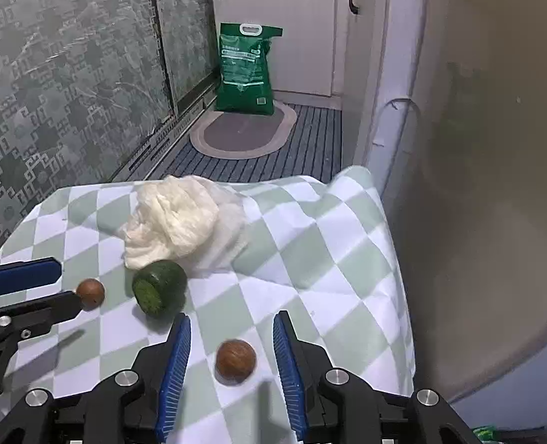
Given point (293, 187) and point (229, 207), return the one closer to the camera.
point (229, 207)
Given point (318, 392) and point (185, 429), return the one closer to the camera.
point (318, 392)
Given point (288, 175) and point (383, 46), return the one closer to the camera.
point (383, 46)
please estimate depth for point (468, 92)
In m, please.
0.23
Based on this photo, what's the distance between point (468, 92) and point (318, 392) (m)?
0.30
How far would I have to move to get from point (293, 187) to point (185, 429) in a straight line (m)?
0.19
